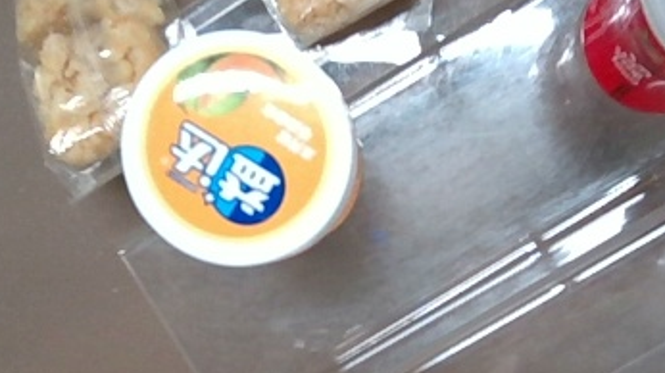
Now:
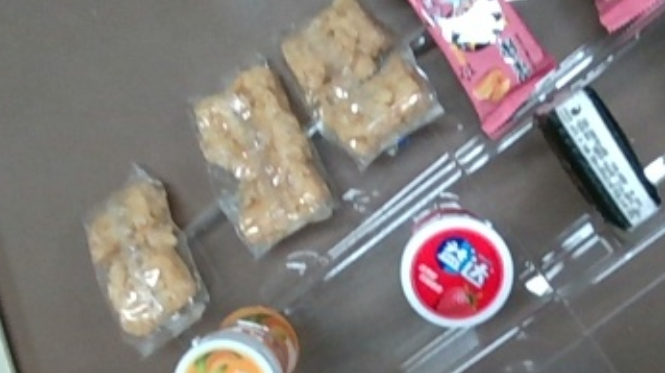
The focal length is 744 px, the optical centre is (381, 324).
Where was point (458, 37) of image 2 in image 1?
out of view
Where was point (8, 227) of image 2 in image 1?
out of view
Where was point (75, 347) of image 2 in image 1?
out of view
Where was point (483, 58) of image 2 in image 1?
out of view
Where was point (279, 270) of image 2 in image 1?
hidden
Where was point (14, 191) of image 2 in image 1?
out of view
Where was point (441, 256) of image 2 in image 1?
out of view
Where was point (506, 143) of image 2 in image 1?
out of view
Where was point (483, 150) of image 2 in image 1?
out of view
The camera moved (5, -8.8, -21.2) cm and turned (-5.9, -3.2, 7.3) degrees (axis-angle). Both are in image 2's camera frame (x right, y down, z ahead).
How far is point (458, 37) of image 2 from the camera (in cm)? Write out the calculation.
In image 1: out of view, so can't triangulate
Depth by eye ≈ 43.5 cm
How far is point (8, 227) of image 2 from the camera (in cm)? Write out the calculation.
In image 1: out of view, so can't triangulate
Depth by eye ≈ 54.7 cm
